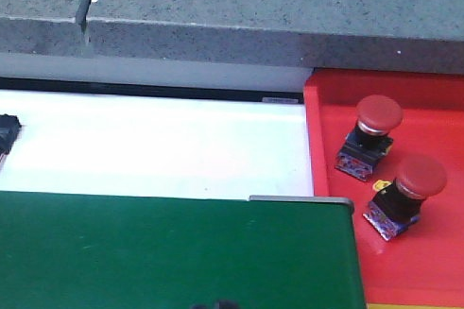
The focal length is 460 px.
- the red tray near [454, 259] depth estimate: 40 centimetres
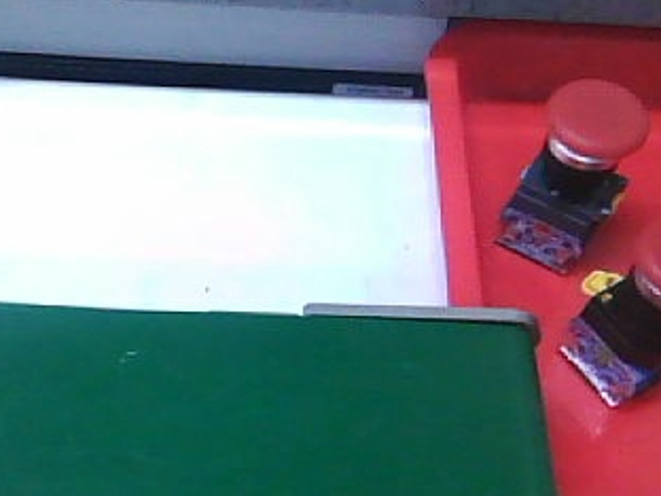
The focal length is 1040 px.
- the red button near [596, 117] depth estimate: 39 centimetres
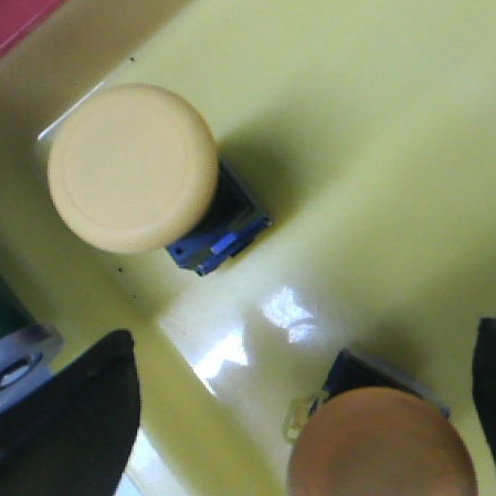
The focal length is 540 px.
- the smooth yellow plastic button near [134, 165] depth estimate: 12 centimetres
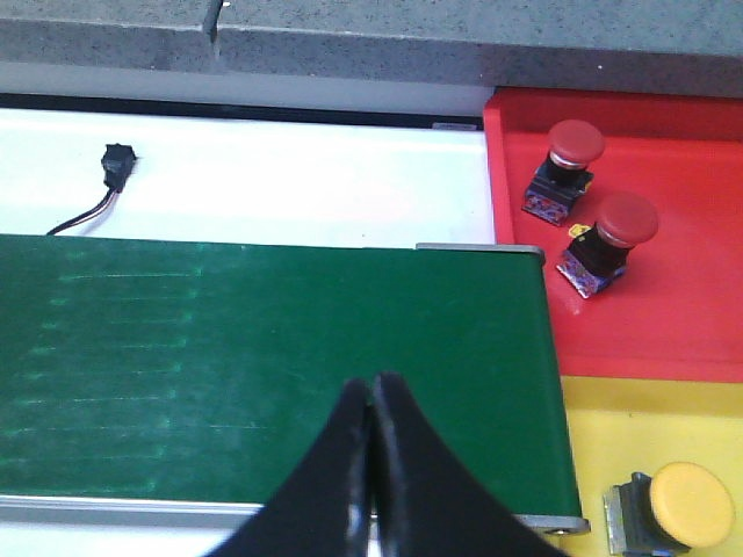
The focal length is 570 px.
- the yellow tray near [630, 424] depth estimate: 36 centimetres
